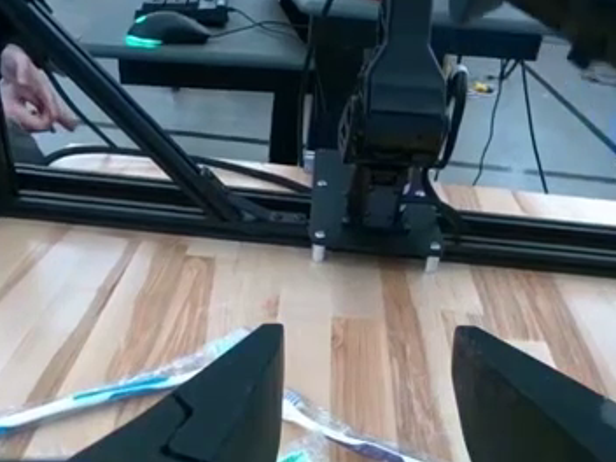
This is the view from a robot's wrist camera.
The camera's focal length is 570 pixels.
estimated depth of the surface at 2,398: 0.36 m
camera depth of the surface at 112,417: 0.35 m
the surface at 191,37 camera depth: 0.90 m
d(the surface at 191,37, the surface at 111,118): 0.46 m
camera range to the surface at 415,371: 0.41 m
